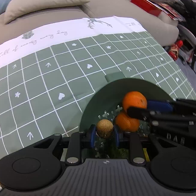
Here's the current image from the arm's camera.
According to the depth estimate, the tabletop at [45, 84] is 23 cm from the camera.
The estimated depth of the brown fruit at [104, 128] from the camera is 14 cm.
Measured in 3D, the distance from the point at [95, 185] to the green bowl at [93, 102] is 13 cm.
